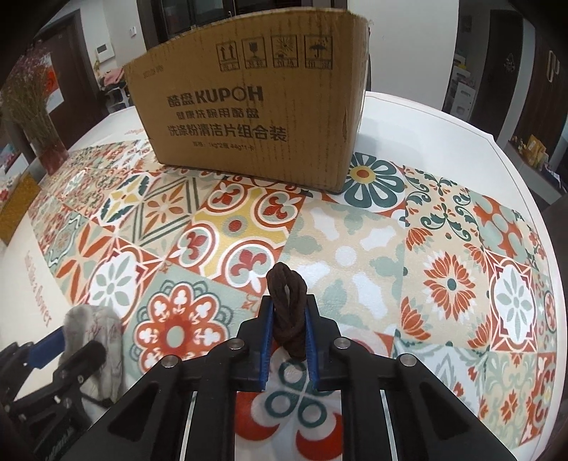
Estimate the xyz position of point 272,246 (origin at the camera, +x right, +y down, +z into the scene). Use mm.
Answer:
(-11, 2, 161)

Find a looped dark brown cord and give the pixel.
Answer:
(288, 284)

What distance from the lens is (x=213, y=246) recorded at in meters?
0.165

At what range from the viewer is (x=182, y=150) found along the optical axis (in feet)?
0.665

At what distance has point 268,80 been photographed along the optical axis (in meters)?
0.115

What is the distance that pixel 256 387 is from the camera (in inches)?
2.53

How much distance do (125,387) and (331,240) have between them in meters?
0.195

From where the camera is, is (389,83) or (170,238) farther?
(389,83)

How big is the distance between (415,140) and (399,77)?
1.029m

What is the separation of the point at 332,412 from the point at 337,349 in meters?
0.061

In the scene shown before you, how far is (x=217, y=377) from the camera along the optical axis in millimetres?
59

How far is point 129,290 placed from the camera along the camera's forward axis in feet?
0.478

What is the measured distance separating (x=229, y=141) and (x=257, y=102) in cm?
5.2

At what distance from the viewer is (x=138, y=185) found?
0.746 feet

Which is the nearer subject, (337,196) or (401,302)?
(401,302)

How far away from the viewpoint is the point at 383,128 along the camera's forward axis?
266 mm

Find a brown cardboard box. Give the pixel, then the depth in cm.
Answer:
(256, 114), 14.2 cm

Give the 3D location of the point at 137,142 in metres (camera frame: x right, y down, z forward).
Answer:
(-0.290, -0.198, 0.316)

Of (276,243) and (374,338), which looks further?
(276,243)
